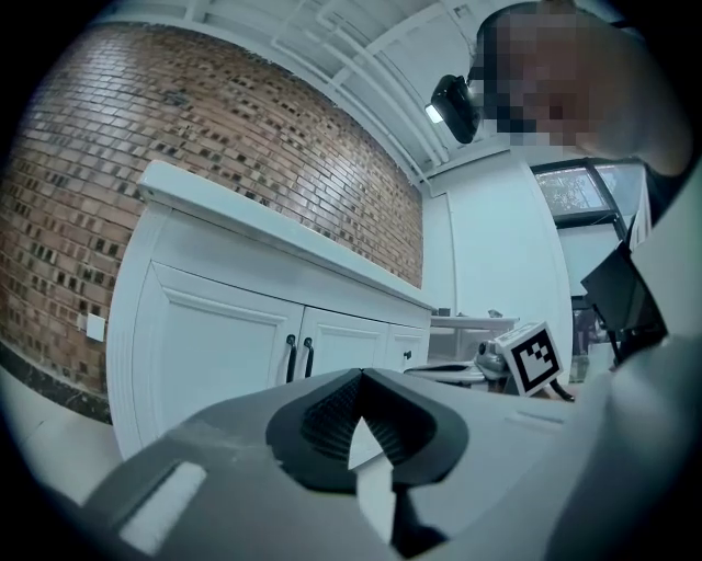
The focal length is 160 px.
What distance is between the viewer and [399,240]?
146.2 centimetres

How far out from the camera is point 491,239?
1.275 meters

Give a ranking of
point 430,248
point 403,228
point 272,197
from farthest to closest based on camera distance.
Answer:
point 430,248 > point 403,228 > point 272,197

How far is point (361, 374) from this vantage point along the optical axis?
98mm

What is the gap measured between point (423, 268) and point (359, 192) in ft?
3.487

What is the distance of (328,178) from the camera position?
979mm

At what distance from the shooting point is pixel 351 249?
3.484 feet

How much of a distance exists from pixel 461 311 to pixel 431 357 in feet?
1.613

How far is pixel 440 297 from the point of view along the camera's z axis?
1.513 m

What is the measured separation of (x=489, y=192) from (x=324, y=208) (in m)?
1.757

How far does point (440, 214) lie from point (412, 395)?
6.936ft

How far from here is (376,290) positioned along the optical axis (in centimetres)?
49.4

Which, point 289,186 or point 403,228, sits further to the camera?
point 403,228

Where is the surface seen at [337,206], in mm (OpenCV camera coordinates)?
(-108, -496, 1010)

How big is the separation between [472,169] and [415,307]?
2093 mm

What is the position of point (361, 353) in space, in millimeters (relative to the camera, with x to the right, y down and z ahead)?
(20, 192, 431)

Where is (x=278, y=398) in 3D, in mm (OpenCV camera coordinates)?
(-36, 54, 65)

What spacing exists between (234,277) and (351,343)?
1.007ft

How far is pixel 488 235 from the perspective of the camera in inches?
51.34

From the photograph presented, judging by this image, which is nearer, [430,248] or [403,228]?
[403,228]

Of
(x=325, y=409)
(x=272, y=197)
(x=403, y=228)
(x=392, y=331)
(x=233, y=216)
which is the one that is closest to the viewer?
(x=325, y=409)

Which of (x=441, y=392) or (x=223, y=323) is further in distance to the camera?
(x=223, y=323)

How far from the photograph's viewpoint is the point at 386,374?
9.6cm
